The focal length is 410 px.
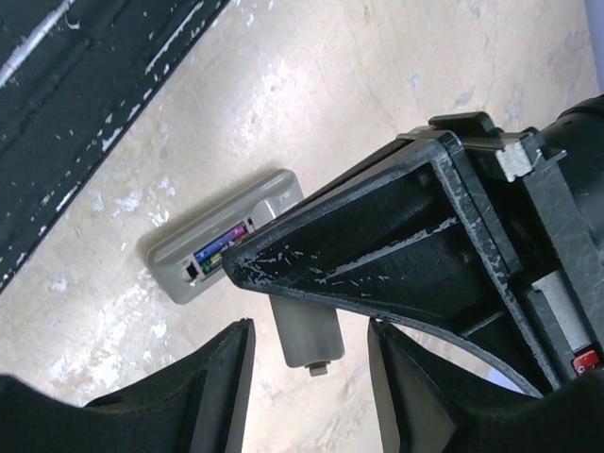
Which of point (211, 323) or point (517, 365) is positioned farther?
point (211, 323)

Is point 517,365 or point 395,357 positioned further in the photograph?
point 517,365

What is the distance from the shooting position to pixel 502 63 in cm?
49.5

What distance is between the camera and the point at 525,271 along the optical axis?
123 mm

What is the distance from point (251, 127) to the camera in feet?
1.045

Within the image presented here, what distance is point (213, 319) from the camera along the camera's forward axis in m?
0.341

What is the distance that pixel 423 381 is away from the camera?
81 millimetres

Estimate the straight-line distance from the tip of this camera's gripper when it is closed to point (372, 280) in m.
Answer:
0.024

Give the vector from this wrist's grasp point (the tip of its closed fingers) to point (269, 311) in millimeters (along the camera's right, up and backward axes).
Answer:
(-33, -49, -226)

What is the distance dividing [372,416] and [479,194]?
0.475 m

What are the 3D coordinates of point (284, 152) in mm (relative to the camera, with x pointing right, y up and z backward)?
(-14, 61, -341)

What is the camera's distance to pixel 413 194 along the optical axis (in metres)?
0.132

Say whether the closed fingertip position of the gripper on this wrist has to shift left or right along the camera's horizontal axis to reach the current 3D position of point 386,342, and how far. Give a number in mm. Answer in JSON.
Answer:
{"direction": "right", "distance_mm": 22}

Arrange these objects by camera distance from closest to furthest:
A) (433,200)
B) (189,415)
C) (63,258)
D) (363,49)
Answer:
(189,415), (433,200), (63,258), (363,49)

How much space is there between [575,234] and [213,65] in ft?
0.832

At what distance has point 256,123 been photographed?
1.048 ft

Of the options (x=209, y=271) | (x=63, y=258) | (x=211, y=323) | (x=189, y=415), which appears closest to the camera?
(x=189, y=415)

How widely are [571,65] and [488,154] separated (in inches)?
25.80

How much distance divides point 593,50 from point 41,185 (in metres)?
0.806

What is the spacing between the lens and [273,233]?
139mm

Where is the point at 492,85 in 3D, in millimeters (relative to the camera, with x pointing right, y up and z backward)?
(233, 173, -493)

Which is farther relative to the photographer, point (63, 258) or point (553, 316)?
point (63, 258)

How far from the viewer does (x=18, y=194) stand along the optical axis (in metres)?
0.239

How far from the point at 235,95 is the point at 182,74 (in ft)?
0.134

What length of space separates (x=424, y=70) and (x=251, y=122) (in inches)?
8.12

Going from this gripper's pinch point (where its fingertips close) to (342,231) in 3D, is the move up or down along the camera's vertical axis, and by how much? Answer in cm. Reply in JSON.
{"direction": "up", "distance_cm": 2.7}

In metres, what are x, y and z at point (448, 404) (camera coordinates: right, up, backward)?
(0.024, -0.029, -0.066)
